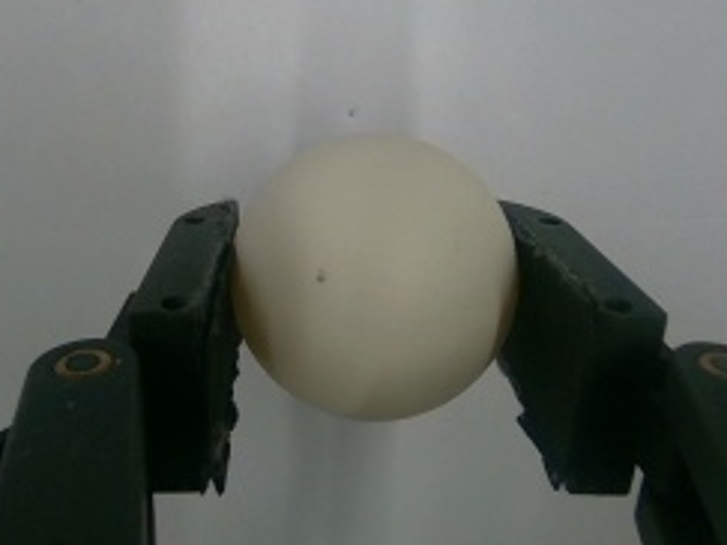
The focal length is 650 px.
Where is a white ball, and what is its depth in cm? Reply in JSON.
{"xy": [375, 276], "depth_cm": 7.1}
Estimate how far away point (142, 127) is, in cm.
13.7
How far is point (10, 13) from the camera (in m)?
0.133
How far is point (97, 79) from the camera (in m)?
0.135
